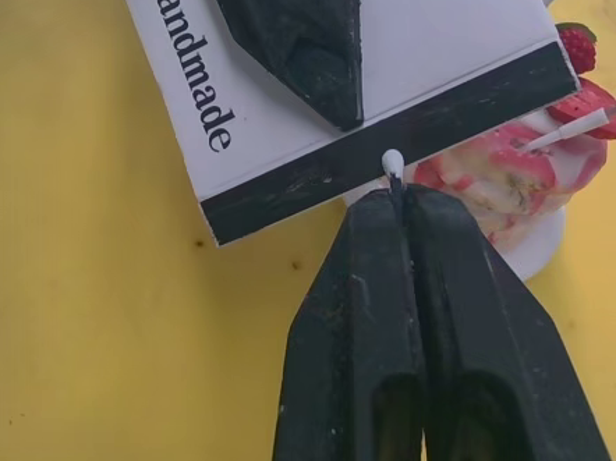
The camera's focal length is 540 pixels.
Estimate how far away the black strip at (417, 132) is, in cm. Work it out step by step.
Actual size ≈ 7.7 cm
Endpoints: (211, 226), (565, 66)
Size in pixels = √((565 − 211)² + (226 − 66)²) = 388 px
Distance from the camera = focal length × actual size ÷ size in pixels = 540 × 7.7 ÷ 388 = 10.7 cm
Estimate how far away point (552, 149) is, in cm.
18.8
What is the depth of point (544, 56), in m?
0.100
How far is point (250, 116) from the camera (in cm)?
11.2
